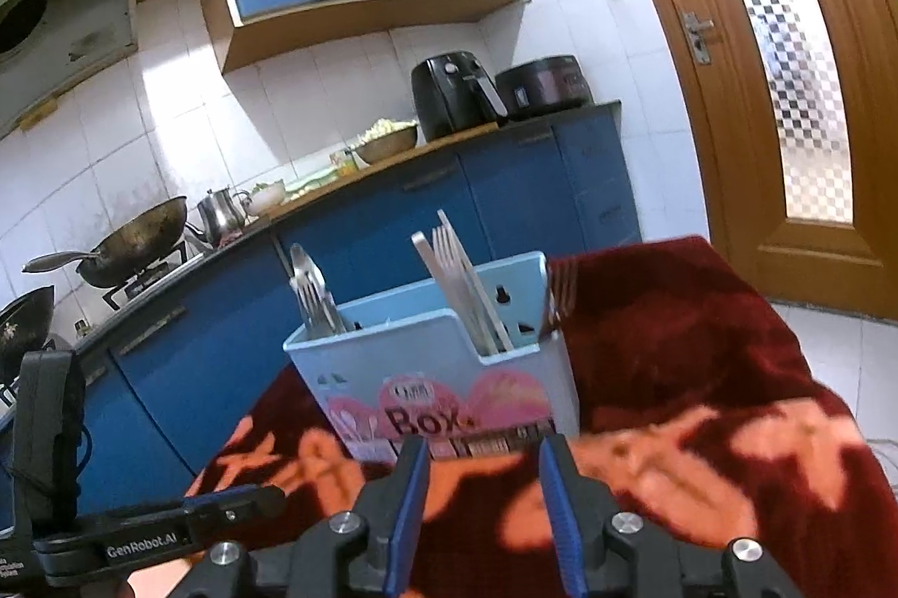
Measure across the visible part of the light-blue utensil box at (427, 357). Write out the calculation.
Physical size ~ 12.7 cm
Opposite edges: (409, 285), (452, 456)
Size in the image = sqrt((452 - 409)**2 + (456 - 285)**2) = 176 px
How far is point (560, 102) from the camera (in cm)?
119.3
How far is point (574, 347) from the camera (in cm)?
34.8
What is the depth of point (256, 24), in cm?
67.7
